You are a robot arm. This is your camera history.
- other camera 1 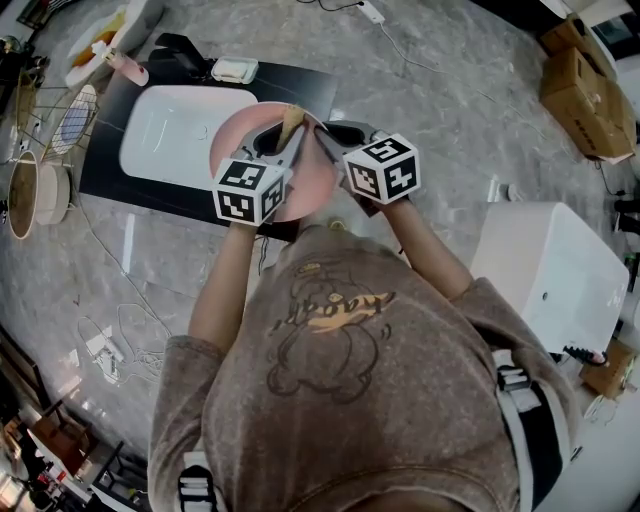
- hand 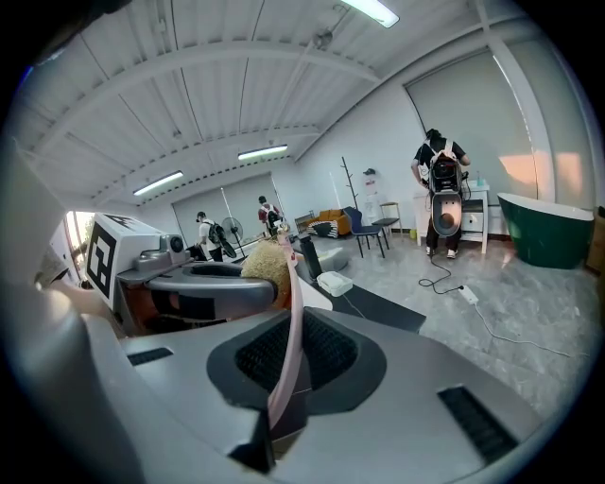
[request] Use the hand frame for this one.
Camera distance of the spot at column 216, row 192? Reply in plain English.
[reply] 3.99 meters, roughly.
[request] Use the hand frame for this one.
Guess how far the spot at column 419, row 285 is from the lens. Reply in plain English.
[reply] The camera is 1.17 meters from the spot at column 419, row 285.
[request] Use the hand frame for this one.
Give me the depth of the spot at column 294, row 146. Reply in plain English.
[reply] The spot at column 294, row 146 sits about 3.95 meters away.
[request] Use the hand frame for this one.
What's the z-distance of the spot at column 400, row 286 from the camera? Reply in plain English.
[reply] The depth is 1.29 meters.
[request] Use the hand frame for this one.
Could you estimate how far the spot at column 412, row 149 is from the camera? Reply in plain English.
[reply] Depth: 1.75 meters.
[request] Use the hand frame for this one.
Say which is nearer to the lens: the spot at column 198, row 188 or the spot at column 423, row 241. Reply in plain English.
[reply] Closer: the spot at column 423, row 241
